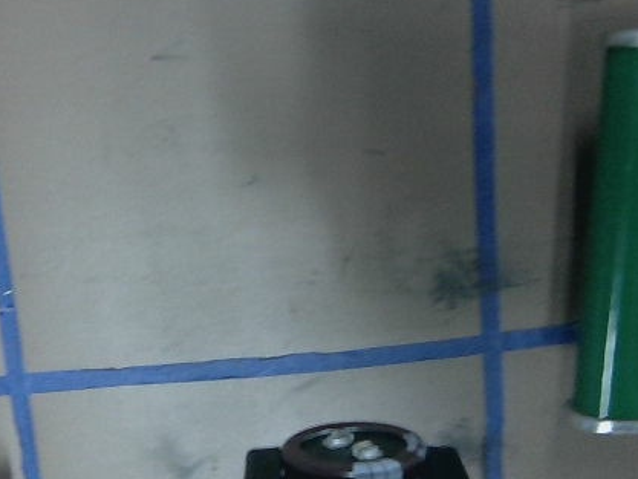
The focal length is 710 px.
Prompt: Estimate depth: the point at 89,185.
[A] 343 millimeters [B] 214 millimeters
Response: A

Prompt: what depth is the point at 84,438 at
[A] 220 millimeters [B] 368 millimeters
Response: B

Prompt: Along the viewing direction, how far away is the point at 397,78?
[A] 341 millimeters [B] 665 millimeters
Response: A

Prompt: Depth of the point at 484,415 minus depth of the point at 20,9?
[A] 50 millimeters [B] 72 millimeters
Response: A

